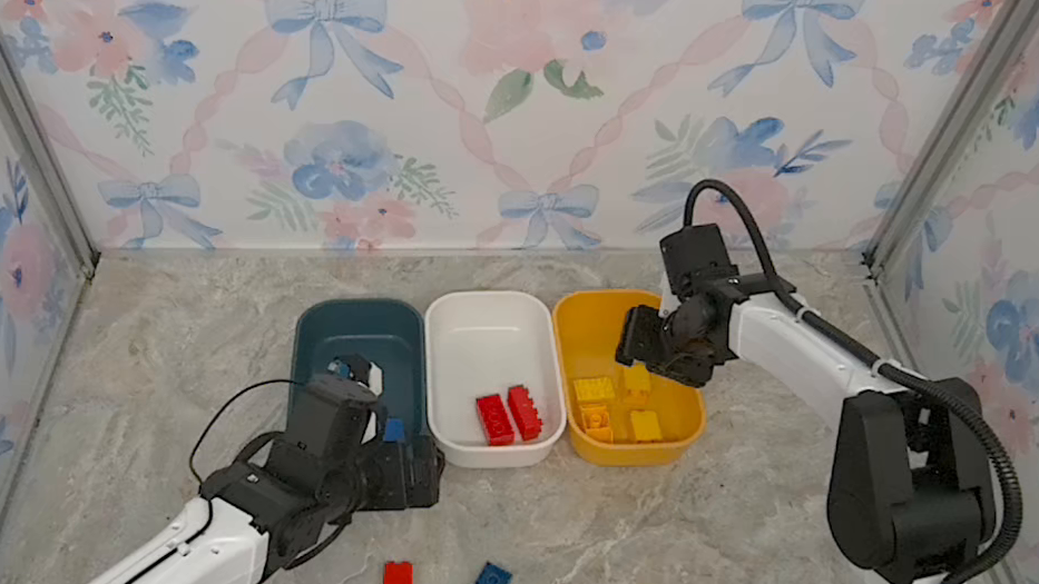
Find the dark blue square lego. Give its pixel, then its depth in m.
(492, 581), 0.899 m
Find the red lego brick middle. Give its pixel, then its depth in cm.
(530, 423), 102.4 cm
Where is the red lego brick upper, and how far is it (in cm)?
(499, 432), 102.3 cm
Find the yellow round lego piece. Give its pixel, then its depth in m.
(594, 416), 1.006 m
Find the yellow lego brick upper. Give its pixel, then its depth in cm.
(594, 394), 105.4 cm
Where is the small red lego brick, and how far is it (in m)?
(399, 577), 0.915 m
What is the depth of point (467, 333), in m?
1.120
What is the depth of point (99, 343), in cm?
113.4
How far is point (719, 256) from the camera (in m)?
0.838
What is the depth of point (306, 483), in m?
0.656
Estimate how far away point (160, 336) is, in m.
1.140
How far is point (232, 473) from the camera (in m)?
0.626
